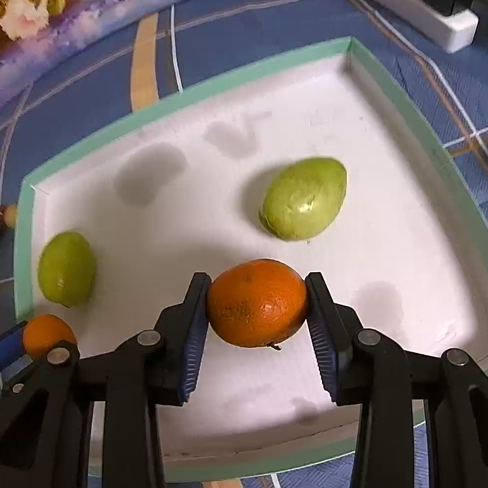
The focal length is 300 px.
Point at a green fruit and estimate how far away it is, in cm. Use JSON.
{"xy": [304, 199], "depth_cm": 14.4}
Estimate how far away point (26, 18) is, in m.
0.26
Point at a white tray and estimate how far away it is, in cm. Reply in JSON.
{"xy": [163, 190], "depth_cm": 20.1}
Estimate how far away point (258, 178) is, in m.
0.19
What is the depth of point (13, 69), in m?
0.30
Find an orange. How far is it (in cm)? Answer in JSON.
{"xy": [257, 304], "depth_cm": 9.3}
